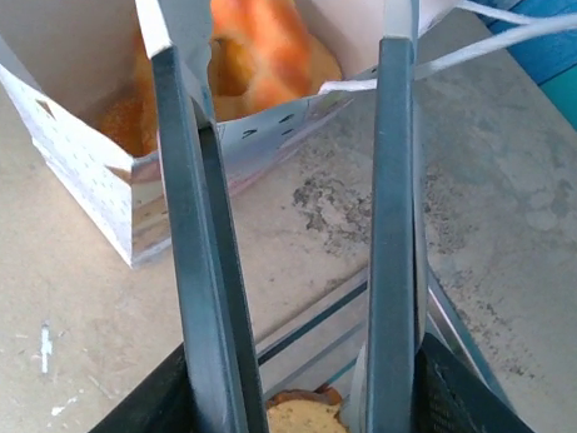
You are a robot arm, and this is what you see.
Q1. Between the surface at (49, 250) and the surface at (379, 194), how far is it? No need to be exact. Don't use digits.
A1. thirty-six centimetres

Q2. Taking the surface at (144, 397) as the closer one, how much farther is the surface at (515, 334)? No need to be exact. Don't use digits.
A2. forty-three centimetres

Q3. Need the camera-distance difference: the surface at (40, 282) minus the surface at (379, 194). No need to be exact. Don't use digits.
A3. twenty-nine centimetres

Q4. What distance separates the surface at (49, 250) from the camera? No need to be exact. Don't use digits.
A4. thirty-nine centimetres

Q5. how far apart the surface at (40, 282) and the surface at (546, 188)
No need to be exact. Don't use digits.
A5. fifty-one centimetres

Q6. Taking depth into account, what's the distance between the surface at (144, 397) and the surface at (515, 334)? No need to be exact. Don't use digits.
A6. fifty centimetres

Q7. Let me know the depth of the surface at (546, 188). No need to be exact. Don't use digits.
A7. fifty-four centimetres

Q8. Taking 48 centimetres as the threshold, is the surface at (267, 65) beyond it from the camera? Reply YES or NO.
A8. NO

